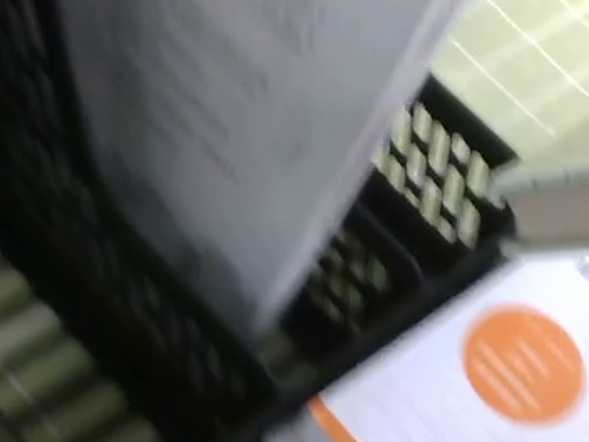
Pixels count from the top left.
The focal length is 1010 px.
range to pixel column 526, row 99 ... 597 millimeters
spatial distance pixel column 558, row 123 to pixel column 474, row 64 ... 60 millimeters
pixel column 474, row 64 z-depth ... 604 millimeters
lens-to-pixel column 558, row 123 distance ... 592 millimeters
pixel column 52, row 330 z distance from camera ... 473 millimeters
